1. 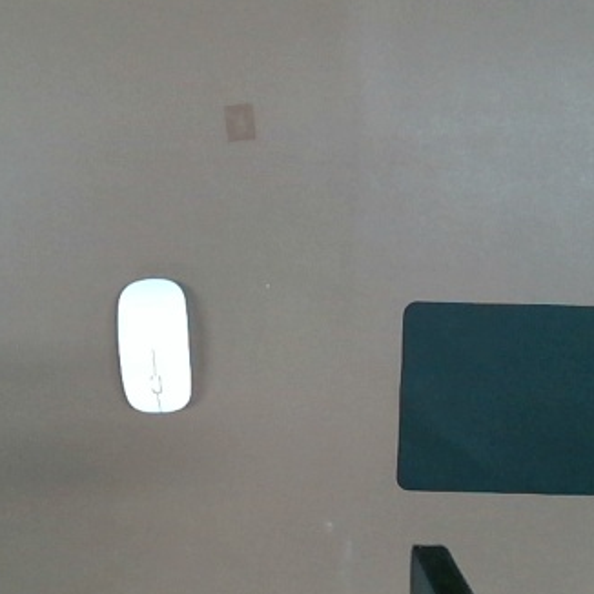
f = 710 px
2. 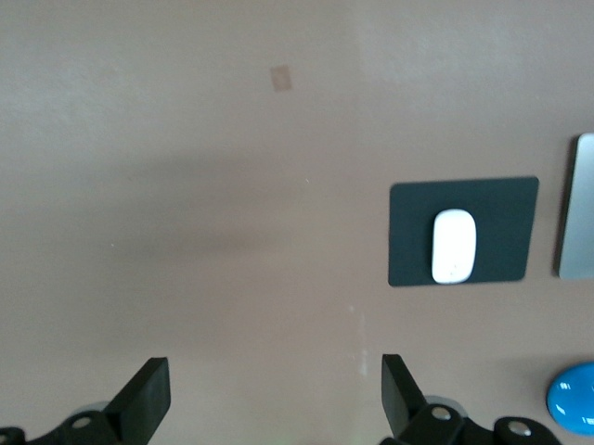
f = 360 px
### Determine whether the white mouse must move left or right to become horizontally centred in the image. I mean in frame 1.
Right

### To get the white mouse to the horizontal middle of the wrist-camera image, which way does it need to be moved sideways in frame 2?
Left

